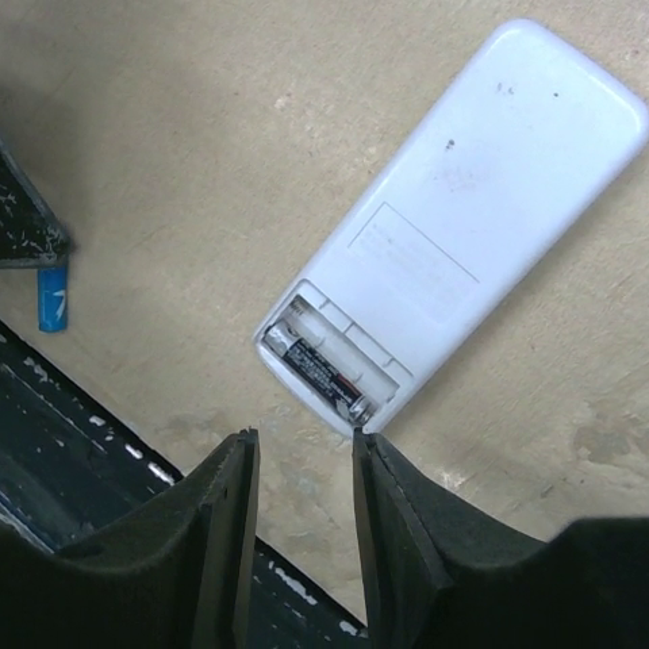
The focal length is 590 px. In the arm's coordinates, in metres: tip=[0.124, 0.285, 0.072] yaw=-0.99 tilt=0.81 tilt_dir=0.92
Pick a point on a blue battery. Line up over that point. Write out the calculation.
Blue battery: at (50, 276)
Spot straight below the gripper: (355, 404)
Offset right in the image ≈ -0.127 m
Offset up in the image ≈ 0.044 m
Image right, in the arm's axes = (cos(yaw), sin(yaw)) = (cos(-0.99), sin(-0.99)) = (0.549, -0.836)
Image up, in the arm's axes = (-sin(yaw), cos(yaw)) = (0.836, 0.549)
Move = offset right × image right + offset up × image up = -0.127 × (0.549, -0.836) + 0.044 × (0.836, 0.549) = (-0.033, 0.130) m
Goal = tip + move = (0.124, 0.285) + (-0.033, 0.130) = (0.091, 0.415) m
Distance to move = √((-0.033)² + 0.130²) = 0.134 m
Already lined up (within 0.02 m)? 0.134 ≥ 0.02, so no
